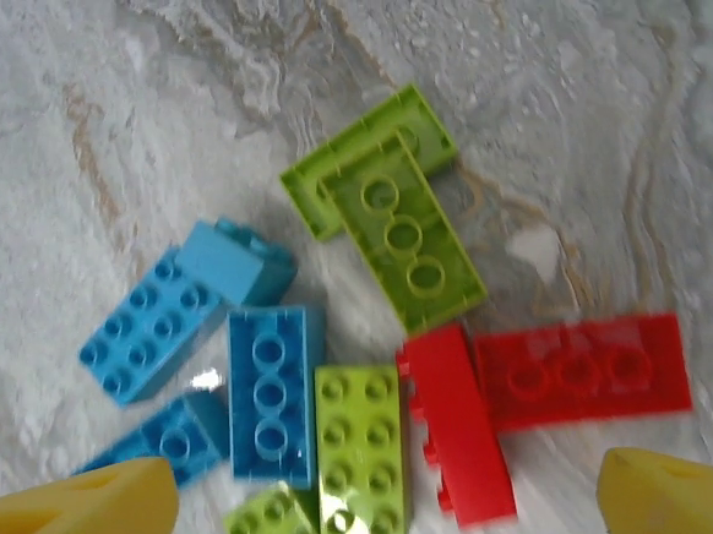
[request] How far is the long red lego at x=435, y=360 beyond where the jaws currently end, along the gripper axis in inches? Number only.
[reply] 2.5
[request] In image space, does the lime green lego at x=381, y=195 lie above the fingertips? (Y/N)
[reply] Y
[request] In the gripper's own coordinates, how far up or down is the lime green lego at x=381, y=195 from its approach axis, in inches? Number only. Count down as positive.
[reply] -1.3
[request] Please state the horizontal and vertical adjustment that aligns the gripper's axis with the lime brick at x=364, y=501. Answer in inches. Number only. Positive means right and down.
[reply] -0.3, 2.7
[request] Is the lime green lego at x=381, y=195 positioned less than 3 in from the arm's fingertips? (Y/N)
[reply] N
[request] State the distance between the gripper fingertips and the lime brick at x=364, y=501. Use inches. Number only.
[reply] 3.4
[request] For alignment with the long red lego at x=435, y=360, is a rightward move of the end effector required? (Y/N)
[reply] Y
